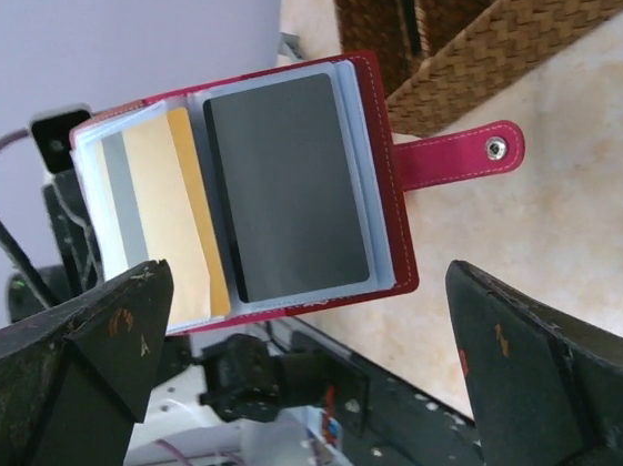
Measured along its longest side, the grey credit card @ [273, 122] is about 3.3 inches.
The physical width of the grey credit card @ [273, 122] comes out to 2.1 inches.
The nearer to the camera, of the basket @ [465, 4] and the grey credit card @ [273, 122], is the grey credit card.
